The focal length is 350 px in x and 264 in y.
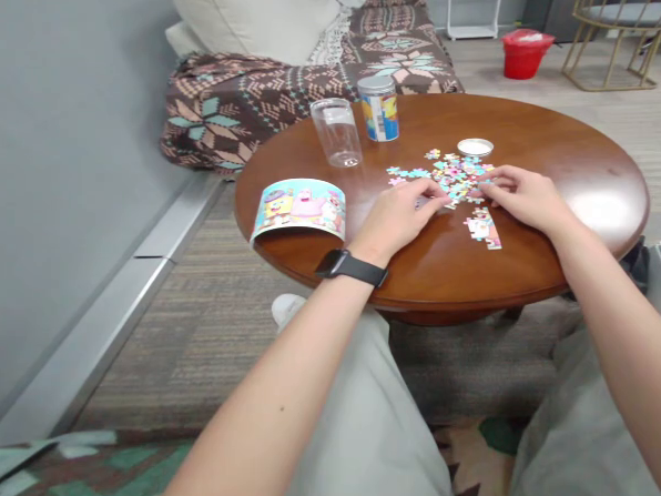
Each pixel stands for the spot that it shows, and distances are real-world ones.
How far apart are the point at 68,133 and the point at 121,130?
0.143m

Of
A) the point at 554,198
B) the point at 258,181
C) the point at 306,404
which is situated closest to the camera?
the point at 306,404

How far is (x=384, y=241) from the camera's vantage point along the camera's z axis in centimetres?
34.5

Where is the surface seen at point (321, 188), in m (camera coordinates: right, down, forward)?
(-0.011, -0.097, 0.435)

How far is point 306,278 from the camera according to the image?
0.411 metres

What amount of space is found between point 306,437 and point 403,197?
0.265 meters

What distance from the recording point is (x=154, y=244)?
1250mm

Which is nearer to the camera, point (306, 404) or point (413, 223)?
point (306, 404)

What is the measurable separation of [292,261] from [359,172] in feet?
0.800

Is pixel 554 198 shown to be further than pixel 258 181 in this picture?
No

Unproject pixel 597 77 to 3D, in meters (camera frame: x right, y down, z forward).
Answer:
(1.544, -1.312, 1.568)

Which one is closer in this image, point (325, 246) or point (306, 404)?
point (306, 404)

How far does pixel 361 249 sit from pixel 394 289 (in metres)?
0.067

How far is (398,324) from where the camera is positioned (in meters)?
0.927

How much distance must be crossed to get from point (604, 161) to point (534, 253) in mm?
263

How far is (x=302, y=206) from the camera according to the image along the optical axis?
15.93 inches

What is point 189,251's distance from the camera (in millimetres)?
1290

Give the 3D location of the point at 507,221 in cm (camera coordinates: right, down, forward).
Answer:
(20.8, -3.8, 37.6)

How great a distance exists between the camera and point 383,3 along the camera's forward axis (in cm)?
204.5

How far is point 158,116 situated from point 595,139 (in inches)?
52.78

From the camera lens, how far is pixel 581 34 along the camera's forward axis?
61.44 inches

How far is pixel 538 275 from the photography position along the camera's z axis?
32.8 centimetres

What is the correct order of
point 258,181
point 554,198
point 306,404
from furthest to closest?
1. point 258,181
2. point 554,198
3. point 306,404
